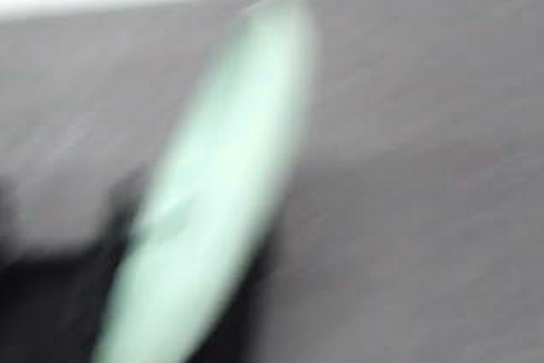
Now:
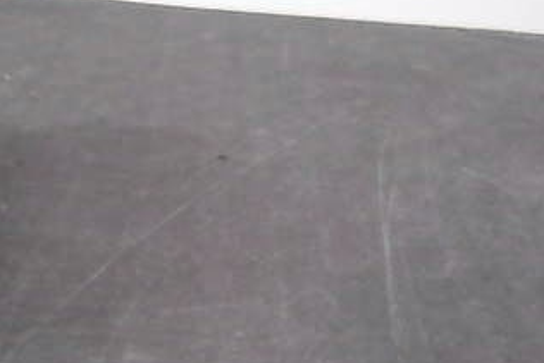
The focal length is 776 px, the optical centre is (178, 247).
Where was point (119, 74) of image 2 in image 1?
[429, 73]
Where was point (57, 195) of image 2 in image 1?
[390, 232]
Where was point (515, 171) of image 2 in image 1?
out of view
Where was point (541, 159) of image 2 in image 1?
out of view
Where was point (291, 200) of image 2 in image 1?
out of view
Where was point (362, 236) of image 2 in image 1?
out of view
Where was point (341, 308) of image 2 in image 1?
out of view
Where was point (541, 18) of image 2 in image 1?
out of view
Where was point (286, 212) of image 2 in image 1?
out of view
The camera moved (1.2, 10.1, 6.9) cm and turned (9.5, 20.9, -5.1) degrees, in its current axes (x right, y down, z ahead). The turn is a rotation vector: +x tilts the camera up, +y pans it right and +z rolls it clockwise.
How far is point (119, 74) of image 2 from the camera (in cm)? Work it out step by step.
In image 1: (429, 73)
Lens distortion: small
With the camera's turn undone = (429, 73) rotated by (-9.5, -20.9, 5.1) degrees = (143, 220)
Shift in y = 220 − 74 = 146 px
Pixels from centre = 220 − 247 = -27 px
Depth = (focal length × move down − pixels from centre × move ahead) ÷ shift = (776 × 10.1 − (-27) × 6.9) ÷ 146 = (7837.6 − (-186.3)) ÷ 146 = 8023.9 ÷ 146 = 55.0 cm
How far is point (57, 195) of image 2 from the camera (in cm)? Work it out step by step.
In image 1: (390, 232)
Lens distortion: small
With the camera's turn undone = (390, 232) rotated by (-9.5, -20.9, 5.1) degrees = (97, 367)
Shift in y = 367 − 195 = 172 px
Pixels from centre = 367 − 247 = 120 px
Depth = (focal length × move down − pixels from centre × move ahead) ÷ shift = (776 × 10.1 − 120 × 6.9) ÷ 172 = (7837.6 − 828) ÷ 172 = 7009.6 ÷ 172 = 40.8 cm
